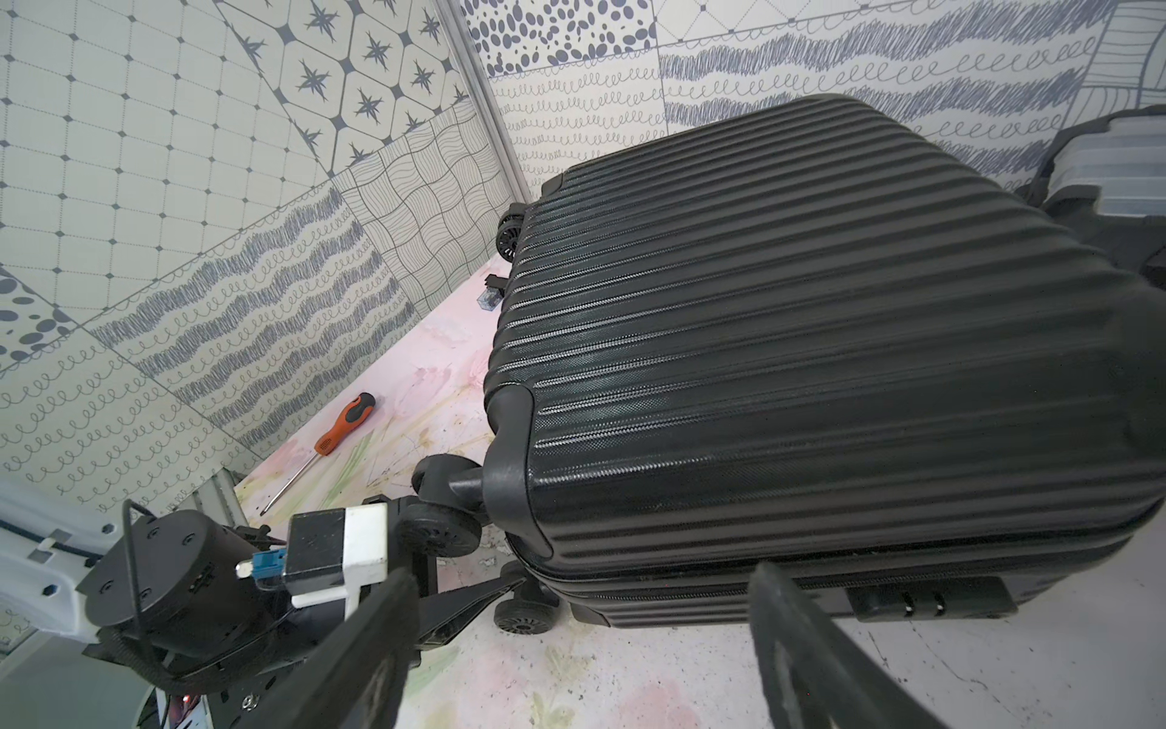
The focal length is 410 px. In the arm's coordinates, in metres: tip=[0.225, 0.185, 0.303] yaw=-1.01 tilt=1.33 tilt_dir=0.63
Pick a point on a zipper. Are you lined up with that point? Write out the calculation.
Zipper: pixel (681, 584)
Going straight down, the gripper lands at: (629, 671)
Gap right in the image ~ 0.018 m
Gap up in the image ~ 0.057 m
Image right, in the arm's axes = (cos(yaw), sin(yaw)) = (cos(-1.01), sin(-1.01)) = (0.532, -0.847)
Image up, in the arm's axes = (-sin(yaw), cos(yaw)) = (0.847, 0.532)
Move = gap right * image right + gap up * image up = 0.018 * (0.532, -0.847) + 0.057 * (0.847, 0.532) = (0.058, 0.015) m
New position = tip + move = (0.225, 0.185) + (0.058, 0.015) = (0.283, 0.200) m
Length of the move = sqrt(0.058**2 + 0.015**2) = 0.060 m
Lined up (within 0.02 m)? 0.060 >= 0.02, so no
